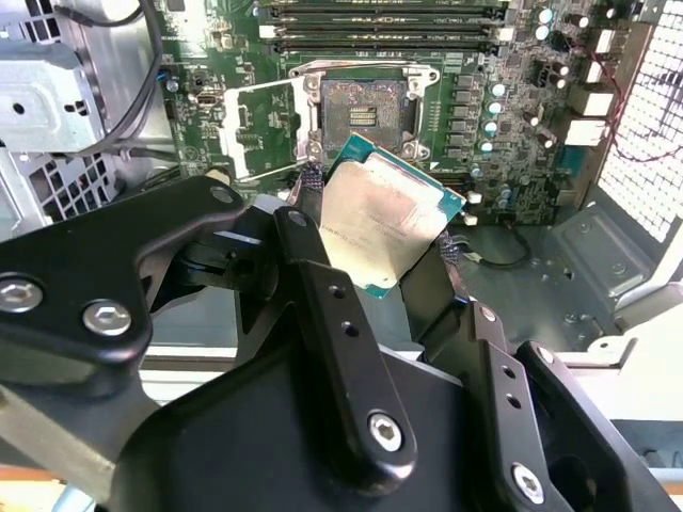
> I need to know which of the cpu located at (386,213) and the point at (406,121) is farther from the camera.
The point at (406,121)
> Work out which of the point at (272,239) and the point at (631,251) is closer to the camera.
The point at (272,239)
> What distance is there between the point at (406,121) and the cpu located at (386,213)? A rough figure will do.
Roughly 18 centimeters
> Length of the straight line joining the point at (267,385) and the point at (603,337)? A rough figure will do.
Roughly 22 centimeters
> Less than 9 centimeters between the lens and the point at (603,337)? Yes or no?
No
